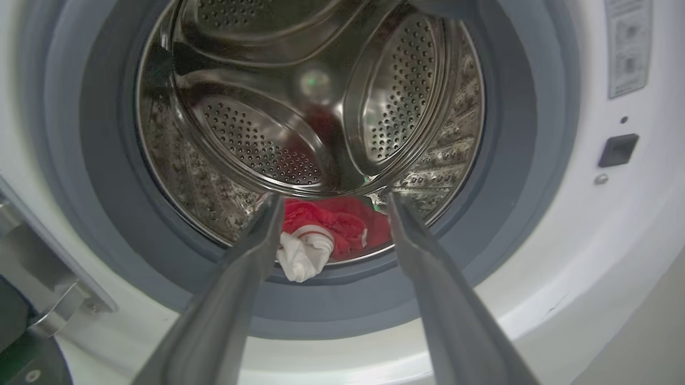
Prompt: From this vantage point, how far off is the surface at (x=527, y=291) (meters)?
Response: The surface at (x=527, y=291) sits about 0.246 meters away.

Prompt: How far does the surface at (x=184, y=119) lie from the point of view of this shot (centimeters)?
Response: Somewhere near 50.2 centimeters.

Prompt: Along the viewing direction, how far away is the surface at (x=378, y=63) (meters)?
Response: The depth is 0.489 meters.

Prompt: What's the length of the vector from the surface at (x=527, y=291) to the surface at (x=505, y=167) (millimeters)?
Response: Estimated: 135 millimeters.

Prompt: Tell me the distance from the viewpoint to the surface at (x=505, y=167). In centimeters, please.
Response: The surface at (x=505, y=167) sits about 19.8 centimeters away.

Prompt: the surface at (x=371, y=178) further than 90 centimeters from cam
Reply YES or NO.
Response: NO.

